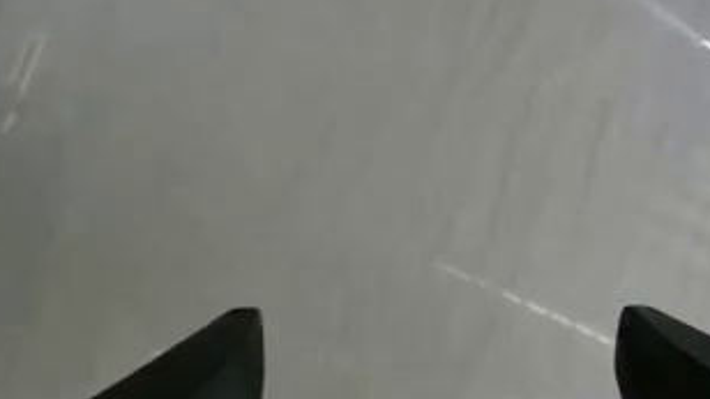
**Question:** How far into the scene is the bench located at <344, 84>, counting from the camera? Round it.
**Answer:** 7 in

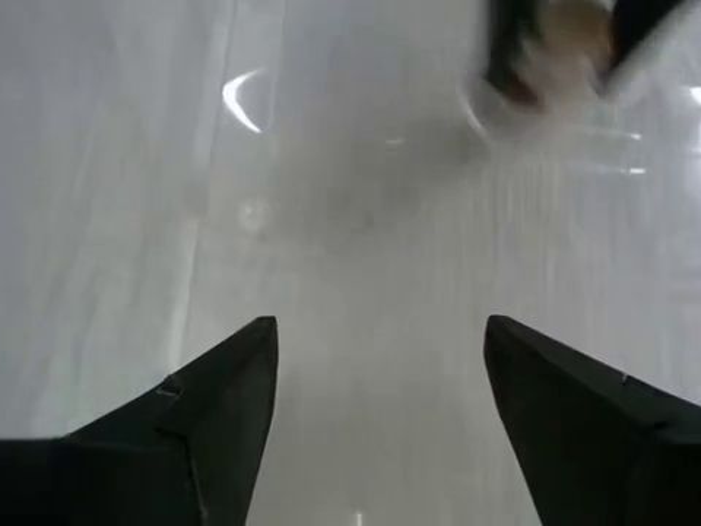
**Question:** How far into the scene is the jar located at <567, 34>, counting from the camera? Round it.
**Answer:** 7 in

